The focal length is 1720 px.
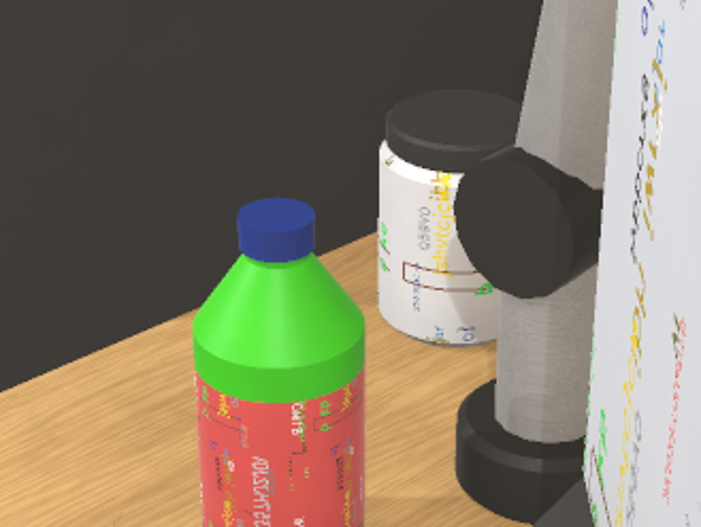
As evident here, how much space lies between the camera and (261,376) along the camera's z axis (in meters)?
0.66

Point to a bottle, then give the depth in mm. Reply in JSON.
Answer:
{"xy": [280, 412], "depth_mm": 669}

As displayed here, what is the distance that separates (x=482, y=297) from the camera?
2.845ft

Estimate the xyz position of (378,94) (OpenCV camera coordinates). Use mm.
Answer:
(20, -119, 1214)

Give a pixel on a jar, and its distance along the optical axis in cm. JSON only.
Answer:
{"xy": [422, 222], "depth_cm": 85.1}

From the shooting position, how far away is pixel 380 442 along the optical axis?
81.0cm

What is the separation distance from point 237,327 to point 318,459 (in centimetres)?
6.4

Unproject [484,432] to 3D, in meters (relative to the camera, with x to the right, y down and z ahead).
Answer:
(0.059, 0.074, 0.755)

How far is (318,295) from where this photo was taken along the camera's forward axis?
0.67 metres

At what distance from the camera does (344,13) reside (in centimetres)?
116.3

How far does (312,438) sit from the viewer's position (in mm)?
677

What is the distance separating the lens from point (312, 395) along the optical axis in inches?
26.31

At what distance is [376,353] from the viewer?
882mm

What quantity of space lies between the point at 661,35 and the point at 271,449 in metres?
0.34
